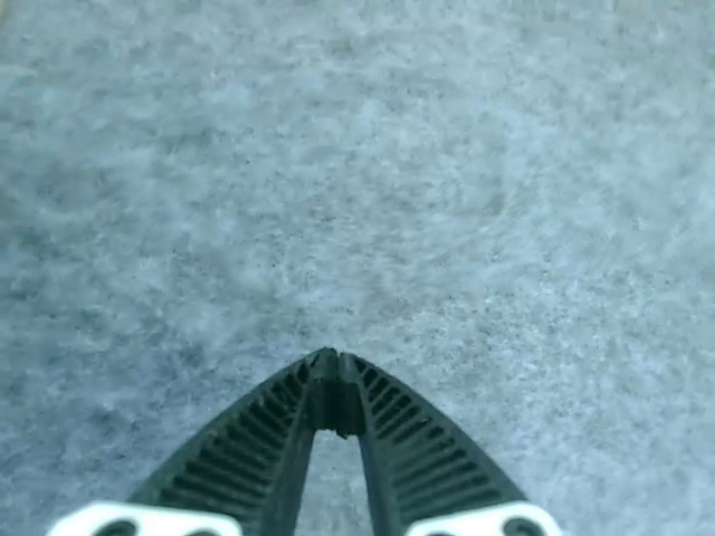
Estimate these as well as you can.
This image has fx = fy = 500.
The distance between the lens and point [28, 70] is 16.0 cm.
From where the picture was taken, point [485, 77] is about 18.1 cm away.
The picture puts point [558, 357] at a depth of 15.9 cm.
